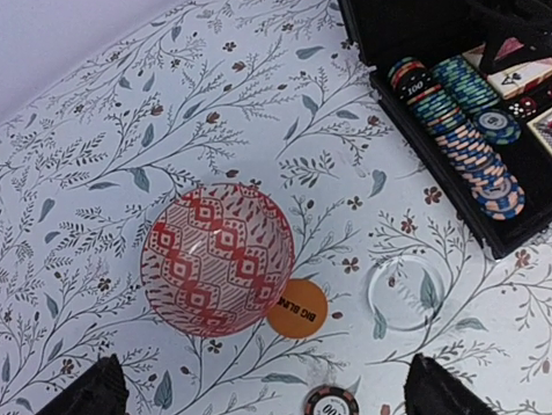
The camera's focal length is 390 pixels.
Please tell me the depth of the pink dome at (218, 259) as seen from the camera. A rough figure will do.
0.33 m
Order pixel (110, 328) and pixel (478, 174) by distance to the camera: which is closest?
pixel (478, 174)
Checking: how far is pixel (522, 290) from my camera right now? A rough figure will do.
0.27 m
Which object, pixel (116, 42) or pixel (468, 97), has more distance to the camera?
pixel (116, 42)
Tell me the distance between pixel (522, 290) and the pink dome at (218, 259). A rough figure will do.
0.25 m
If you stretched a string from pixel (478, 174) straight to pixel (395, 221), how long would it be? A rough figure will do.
0.08 m
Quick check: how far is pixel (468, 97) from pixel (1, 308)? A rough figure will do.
0.52 m
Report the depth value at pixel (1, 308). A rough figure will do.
0.36 m
